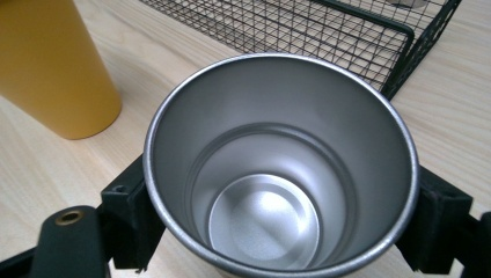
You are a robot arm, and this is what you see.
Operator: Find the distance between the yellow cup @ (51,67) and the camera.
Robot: 6.0 in
